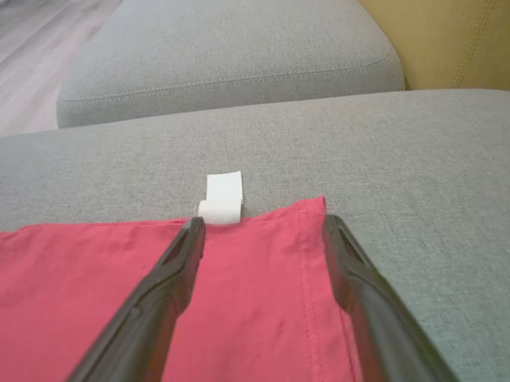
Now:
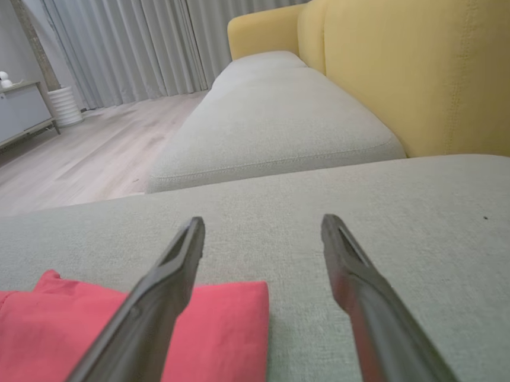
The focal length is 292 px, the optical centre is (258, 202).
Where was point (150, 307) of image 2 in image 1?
on the gripper
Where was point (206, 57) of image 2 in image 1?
out of view
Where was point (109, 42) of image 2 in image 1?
out of view
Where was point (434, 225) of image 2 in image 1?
[455, 238]
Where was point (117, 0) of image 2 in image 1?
out of view
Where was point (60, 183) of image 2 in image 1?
out of view
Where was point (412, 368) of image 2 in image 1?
on the gripper
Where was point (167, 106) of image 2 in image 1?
out of view
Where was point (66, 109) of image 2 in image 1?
out of view
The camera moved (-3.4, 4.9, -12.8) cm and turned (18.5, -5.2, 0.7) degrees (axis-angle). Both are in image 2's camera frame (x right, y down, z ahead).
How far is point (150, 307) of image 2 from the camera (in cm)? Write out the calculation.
In image 1: it moves with the camera, so can't triangulate
Depth by eye ≈ 7.0 cm
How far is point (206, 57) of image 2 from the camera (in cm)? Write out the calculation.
In image 1: out of view, so can't triangulate
Depth by eye ≈ 339.2 cm
